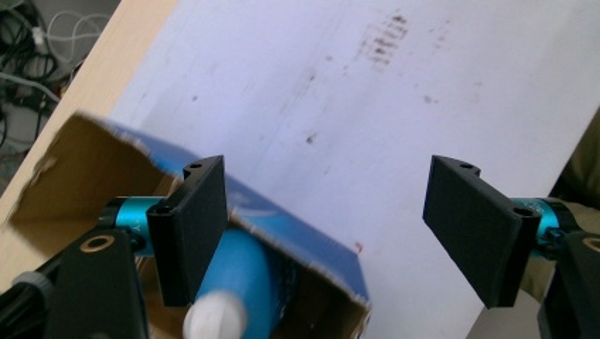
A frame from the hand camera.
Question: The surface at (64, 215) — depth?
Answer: 26.2 centimeters.

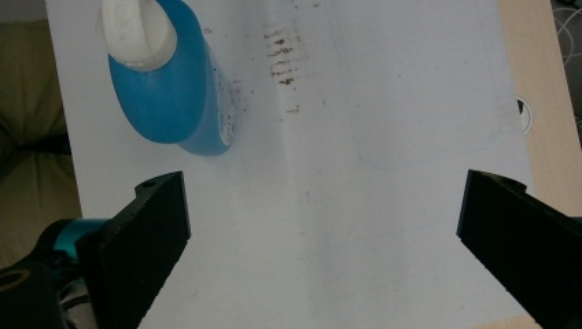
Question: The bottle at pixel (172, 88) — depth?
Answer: 15.9 centimeters.

